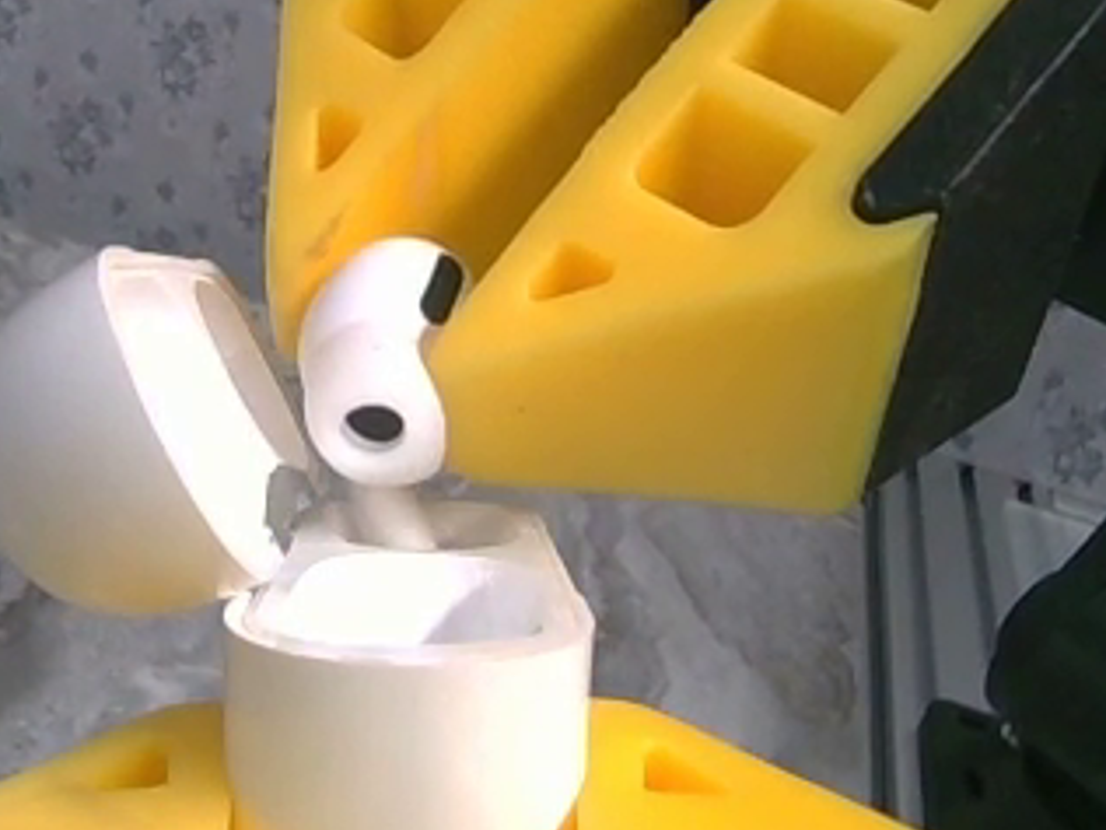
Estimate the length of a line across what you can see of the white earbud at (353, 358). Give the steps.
Physical size ≈ 1.0 cm
Edge pixels: (298, 353), (426, 366)
Apparent size = sqrt((426 - 298)^2 + (366 - 353)^2) = 129 px
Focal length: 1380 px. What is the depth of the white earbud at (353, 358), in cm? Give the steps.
Depth = focal length * physical size / apparent size = 1380 * 1.0 / 129 = 10.7 cm
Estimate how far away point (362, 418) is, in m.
0.105
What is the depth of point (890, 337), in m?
0.102
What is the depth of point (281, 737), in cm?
7.2
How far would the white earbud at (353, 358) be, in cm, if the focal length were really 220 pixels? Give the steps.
Depth = focal length * physical size / apparent size = 220 * 1.0 / 129 = 1.7 cm
